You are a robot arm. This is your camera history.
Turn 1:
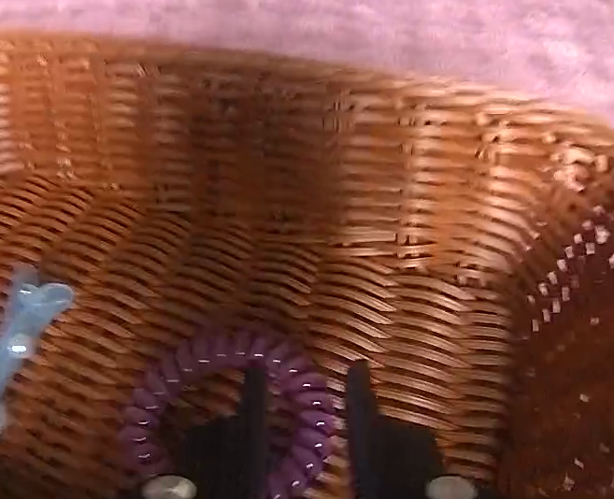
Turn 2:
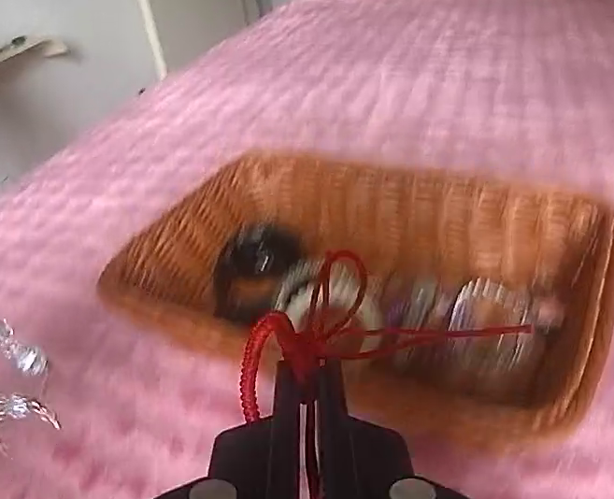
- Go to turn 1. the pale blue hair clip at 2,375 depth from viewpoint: 163 millimeters.
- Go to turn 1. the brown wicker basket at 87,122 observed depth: 208 millimeters.
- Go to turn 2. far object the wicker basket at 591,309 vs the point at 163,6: The point at 163,6.
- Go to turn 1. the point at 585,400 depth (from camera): 128 millimeters.
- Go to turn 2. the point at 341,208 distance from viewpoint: 424 millimeters.
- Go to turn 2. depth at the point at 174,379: 343 millimeters.
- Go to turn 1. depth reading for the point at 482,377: 165 millimeters.
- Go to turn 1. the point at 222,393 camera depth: 159 millimeters.
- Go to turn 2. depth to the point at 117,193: 574 millimeters.
